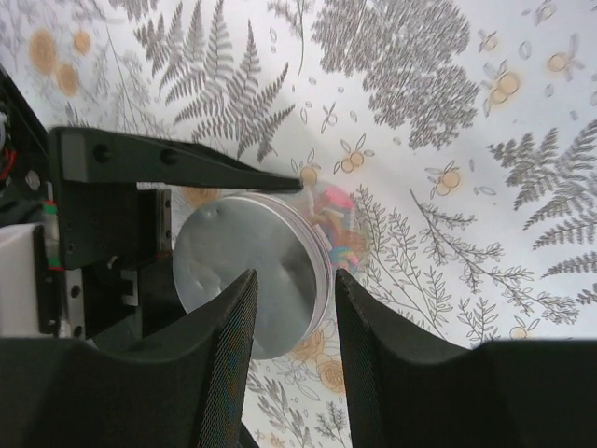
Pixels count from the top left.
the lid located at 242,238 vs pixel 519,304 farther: pixel 519,304
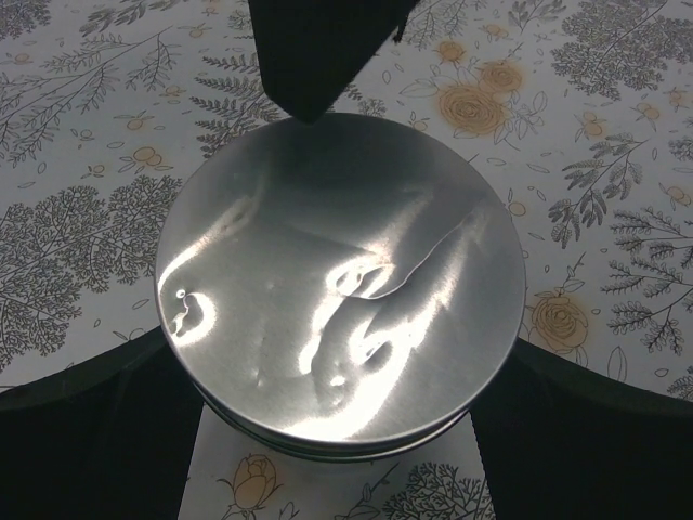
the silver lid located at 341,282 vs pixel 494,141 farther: pixel 494,141
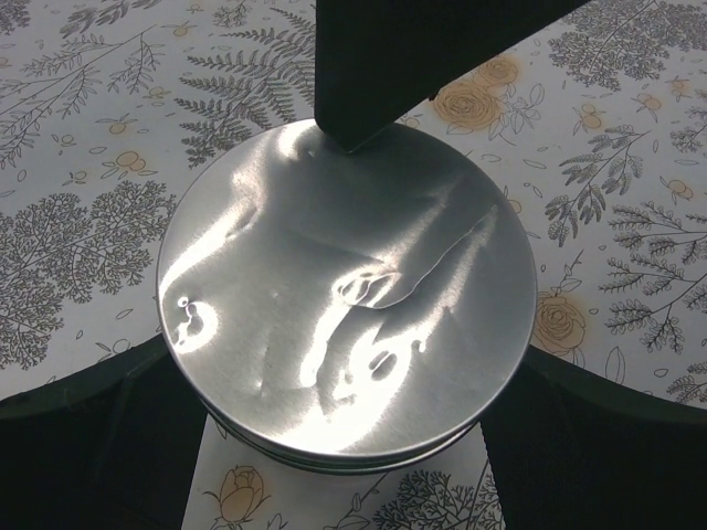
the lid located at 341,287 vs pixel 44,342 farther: pixel 44,342
